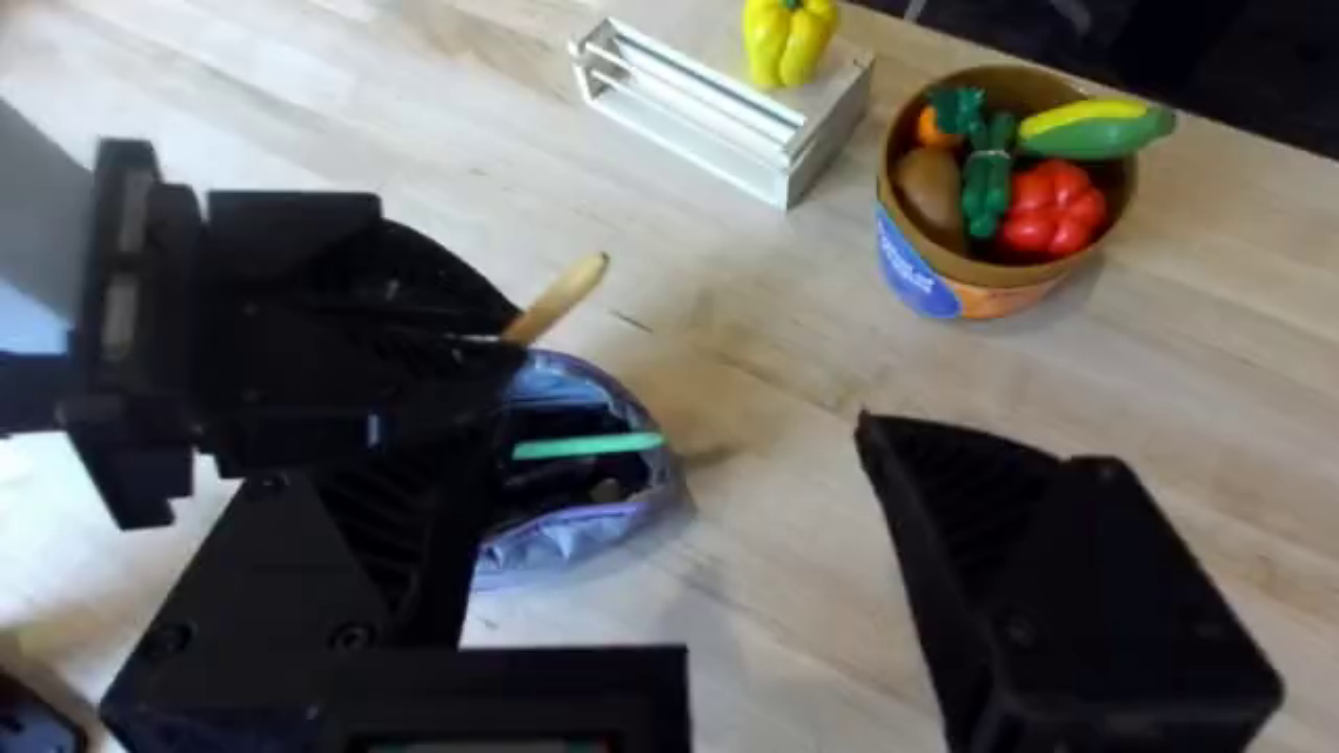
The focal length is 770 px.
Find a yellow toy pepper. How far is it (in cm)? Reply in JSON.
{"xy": [783, 49], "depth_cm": 47.2}
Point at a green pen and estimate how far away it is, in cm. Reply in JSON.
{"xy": [643, 440], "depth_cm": 42.4}
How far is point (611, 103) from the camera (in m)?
0.58
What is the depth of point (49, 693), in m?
0.47
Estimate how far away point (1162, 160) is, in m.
0.53
